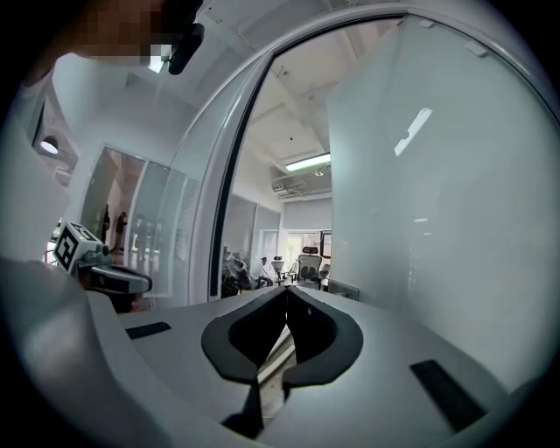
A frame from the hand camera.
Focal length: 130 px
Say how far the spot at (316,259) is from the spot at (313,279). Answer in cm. 45.9 centimeters
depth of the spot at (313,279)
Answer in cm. 277.9 centimeters
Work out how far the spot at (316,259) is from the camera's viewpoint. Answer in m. 2.869 meters
